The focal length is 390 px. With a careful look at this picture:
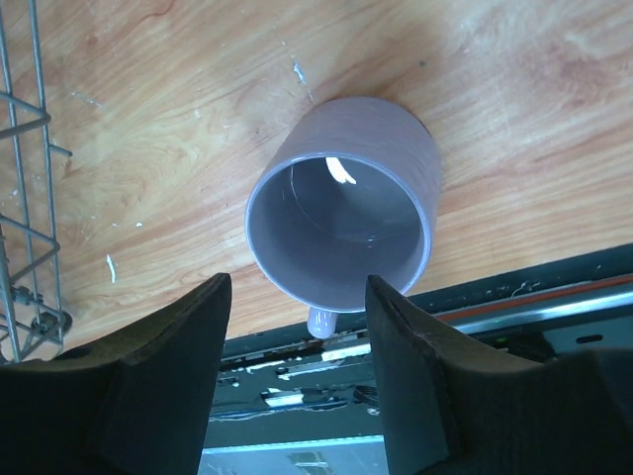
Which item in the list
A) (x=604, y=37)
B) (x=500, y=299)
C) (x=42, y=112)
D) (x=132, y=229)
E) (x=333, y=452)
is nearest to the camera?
(x=604, y=37)

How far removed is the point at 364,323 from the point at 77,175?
272mm

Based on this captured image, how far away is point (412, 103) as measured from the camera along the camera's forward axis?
0.742 ft

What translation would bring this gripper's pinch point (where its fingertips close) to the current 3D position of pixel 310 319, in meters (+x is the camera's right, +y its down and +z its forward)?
(0.004, 0.030, 0.080)

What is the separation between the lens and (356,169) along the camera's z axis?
0.822ft

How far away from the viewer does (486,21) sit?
197 millimetres

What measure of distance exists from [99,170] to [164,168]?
0.203 feet

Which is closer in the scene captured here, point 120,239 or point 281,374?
point 120,239

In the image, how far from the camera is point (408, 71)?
0.716ft

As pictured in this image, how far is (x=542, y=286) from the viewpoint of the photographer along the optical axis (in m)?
0.280

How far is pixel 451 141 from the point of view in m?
0.231

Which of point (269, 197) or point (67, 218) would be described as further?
point (67, 218)

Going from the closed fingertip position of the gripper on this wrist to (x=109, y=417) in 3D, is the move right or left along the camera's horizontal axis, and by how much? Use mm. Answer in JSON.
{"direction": "left", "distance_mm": 27}

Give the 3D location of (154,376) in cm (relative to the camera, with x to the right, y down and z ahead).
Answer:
(-3.3, 3.0, 8.0)

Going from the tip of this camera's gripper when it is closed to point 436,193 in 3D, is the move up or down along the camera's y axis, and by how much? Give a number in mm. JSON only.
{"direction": "up", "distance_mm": 41}

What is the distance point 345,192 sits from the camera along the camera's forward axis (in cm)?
26.1

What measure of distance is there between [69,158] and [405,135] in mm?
272

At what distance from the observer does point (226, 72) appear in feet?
0.802

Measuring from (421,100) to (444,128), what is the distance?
0.071 feet

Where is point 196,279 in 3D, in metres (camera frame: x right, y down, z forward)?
(-0.105, 0.040, 0.345)

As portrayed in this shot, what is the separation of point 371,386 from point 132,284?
0.814ft

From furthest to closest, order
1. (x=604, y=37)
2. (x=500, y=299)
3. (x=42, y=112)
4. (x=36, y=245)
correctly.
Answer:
1. (x=36, y=245)
2. (x=500, y=299)
3. (x=42, y=112)
4. (x=604, y=37)

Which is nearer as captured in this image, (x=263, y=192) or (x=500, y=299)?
(x=263, y=192)

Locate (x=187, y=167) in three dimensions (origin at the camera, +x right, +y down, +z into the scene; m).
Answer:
(-0.094, -0.050, 0.287)

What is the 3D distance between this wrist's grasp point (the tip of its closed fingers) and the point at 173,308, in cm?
5.3

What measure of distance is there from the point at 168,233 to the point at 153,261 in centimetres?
4.0

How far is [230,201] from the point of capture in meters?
0.293
